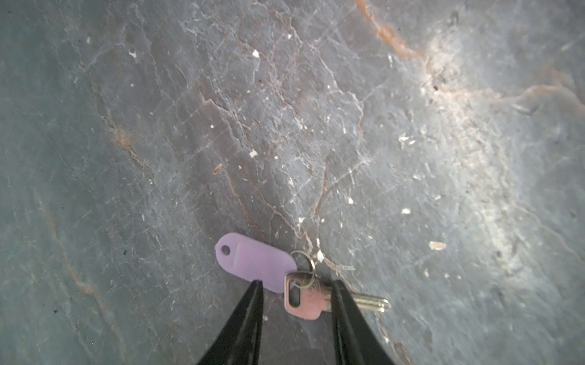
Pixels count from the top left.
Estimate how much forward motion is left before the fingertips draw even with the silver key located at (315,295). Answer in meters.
Approximately 0.009 m.

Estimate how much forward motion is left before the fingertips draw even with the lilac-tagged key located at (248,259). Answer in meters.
Approximately 0.025 m.

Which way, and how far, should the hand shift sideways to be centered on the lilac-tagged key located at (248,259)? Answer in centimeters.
Roughly 2.7 cm to the left.

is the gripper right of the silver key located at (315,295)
no

